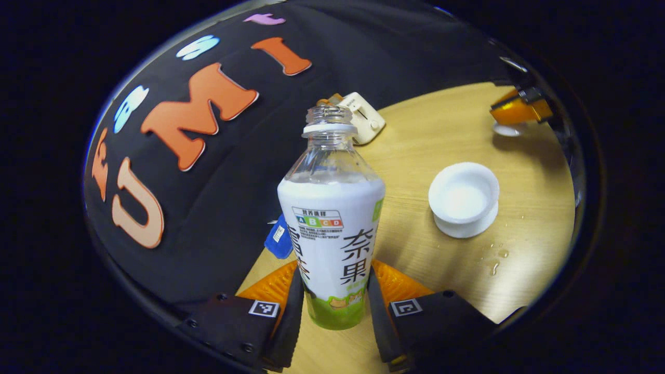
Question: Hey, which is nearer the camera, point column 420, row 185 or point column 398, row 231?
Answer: point column 398, row 231

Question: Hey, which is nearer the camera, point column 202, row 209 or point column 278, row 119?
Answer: point column 202, row 209

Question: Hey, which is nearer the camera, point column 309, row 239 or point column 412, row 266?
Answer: point column 309, row 239

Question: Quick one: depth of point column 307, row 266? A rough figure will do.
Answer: 9 cm

